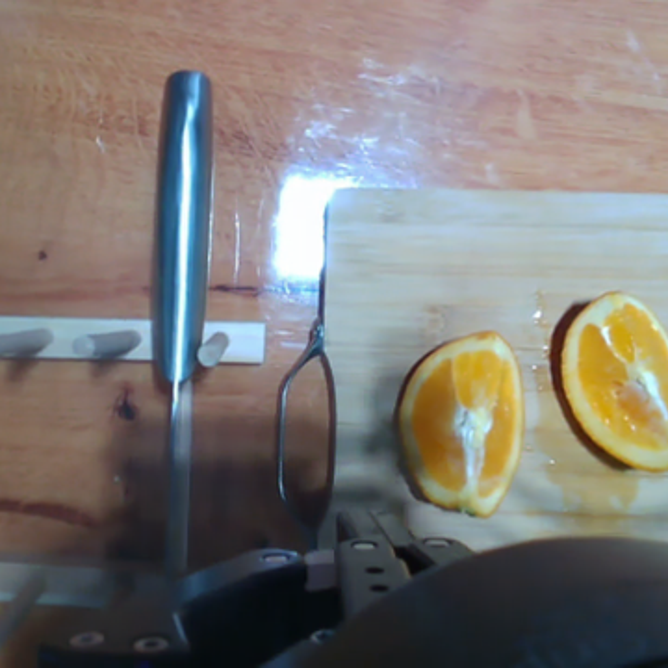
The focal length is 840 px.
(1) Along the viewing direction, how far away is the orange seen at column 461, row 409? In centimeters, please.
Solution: 36
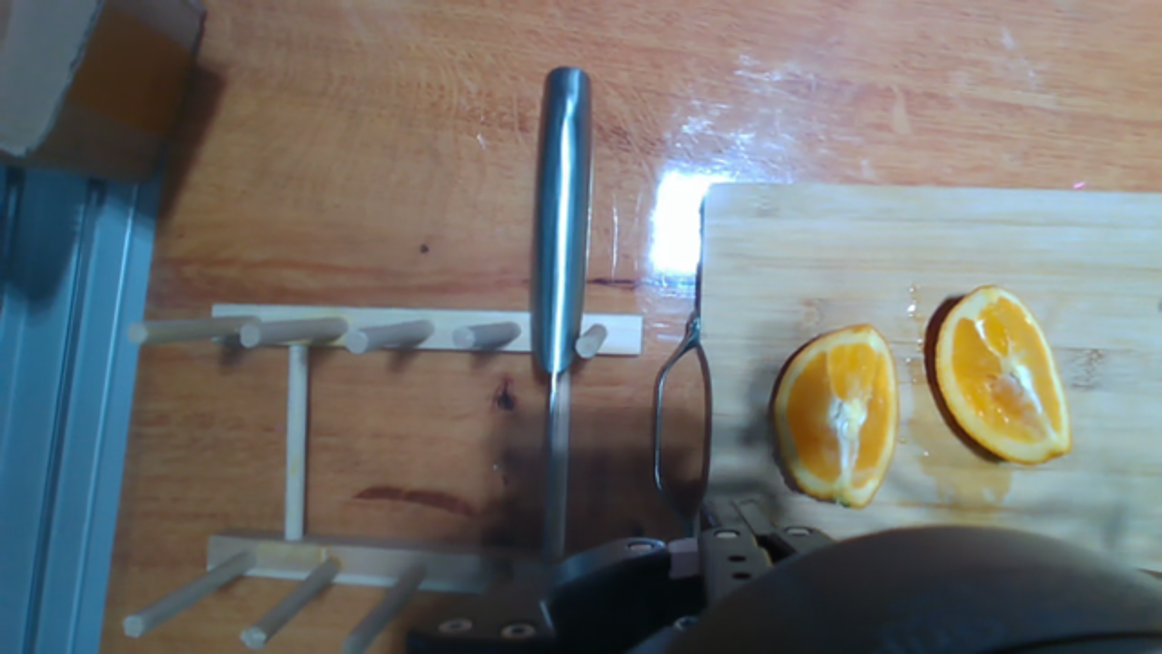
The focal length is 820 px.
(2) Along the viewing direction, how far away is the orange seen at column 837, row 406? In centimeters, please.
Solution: 36
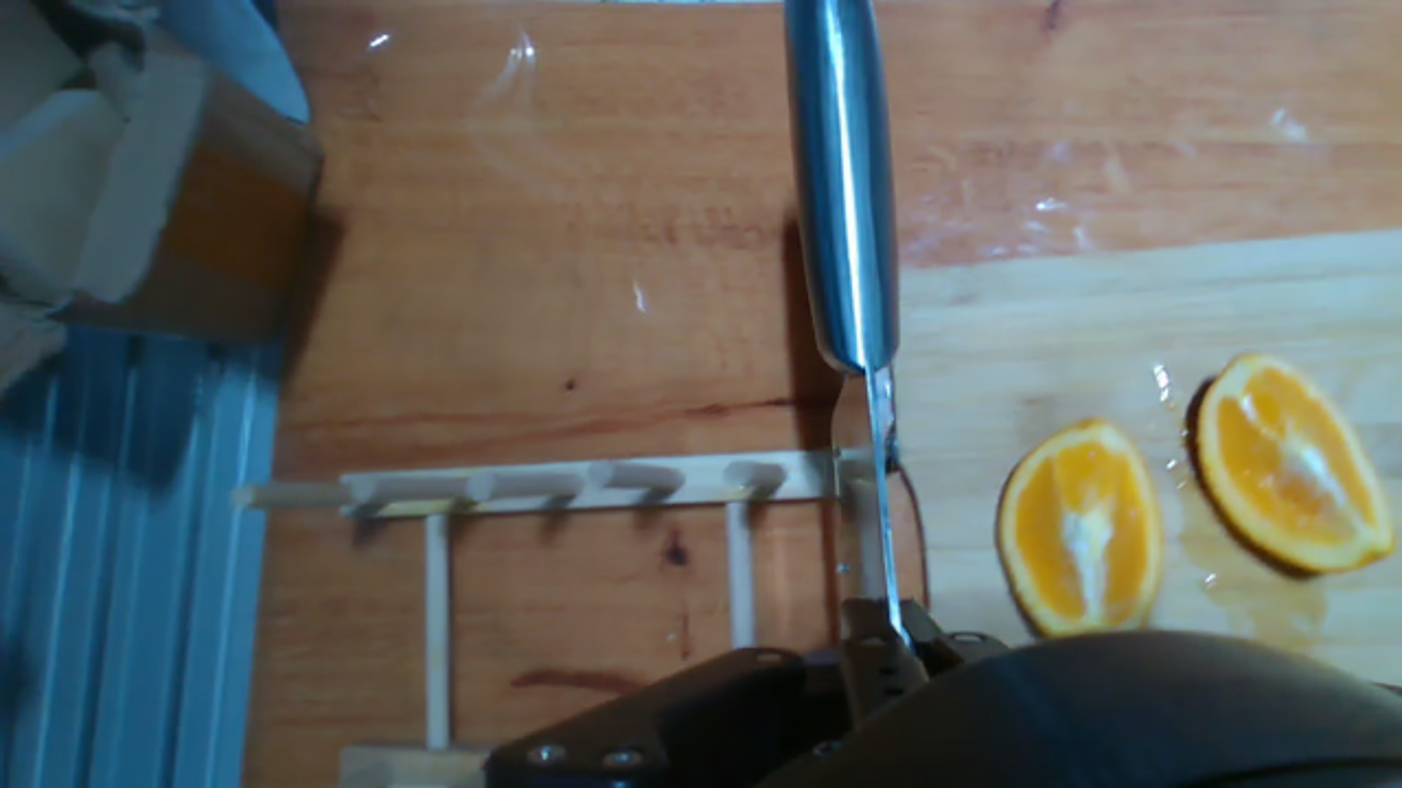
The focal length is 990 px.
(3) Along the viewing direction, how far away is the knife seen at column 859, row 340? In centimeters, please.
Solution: 21
